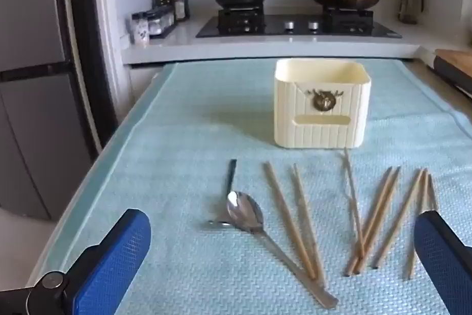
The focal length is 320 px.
Destination is the grey fridge at <26, 118>. Moving the cream utensil holder at <321, 97> there: closer to the camera or farther from the camera?
A. closer
B. farther
Answer:
B
Moving the grey fridge at <26, 118> toward the cream utensil holder at <321, 97>: is that a move to the left or to the right in this view?
A. right
B. left
Answer:
A
Is the cream utensil holder at <321, 97> too wide relative to a 0.1 meters gripper opening?
A. No
B. Yes
Answer:
B
